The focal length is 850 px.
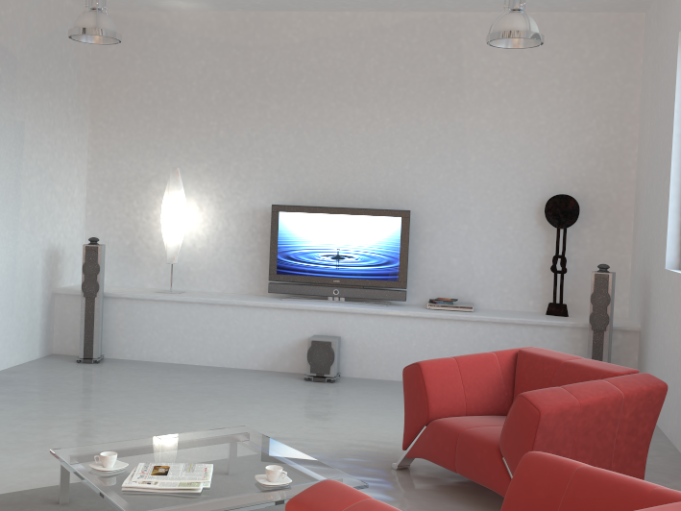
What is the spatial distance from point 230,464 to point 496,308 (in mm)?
4659

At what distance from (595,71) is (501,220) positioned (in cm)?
164

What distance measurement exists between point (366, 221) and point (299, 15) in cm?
218

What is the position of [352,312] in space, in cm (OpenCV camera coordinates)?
(11, 52, 784)

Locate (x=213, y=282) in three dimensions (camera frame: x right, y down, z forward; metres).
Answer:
(-1.30, 0.28, 8.72)

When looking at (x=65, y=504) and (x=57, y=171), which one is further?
(x=57, y=171)

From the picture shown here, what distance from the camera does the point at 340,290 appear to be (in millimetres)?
8259

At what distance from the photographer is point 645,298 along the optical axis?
23.8 ft

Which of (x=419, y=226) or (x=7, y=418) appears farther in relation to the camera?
(x=419, y=226)

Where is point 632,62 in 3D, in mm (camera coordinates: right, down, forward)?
(2724, -1798, 7959)

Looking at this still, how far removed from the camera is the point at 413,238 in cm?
837

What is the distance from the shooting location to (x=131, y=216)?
883 cm

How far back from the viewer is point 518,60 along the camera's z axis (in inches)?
320

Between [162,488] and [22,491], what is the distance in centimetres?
117

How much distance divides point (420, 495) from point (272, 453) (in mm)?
918

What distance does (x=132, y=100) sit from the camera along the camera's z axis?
28.8 feet

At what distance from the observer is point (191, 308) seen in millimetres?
8142

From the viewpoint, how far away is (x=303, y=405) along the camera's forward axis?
263 inches

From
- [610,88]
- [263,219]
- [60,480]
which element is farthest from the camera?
[263,219]

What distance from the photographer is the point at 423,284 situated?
837 cm

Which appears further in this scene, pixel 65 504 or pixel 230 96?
pixel 230 96

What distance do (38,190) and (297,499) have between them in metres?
6.12

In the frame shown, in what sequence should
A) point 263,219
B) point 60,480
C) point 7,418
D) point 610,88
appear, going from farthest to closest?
point 263,219
point 610,88
point 7,418
point 60,480
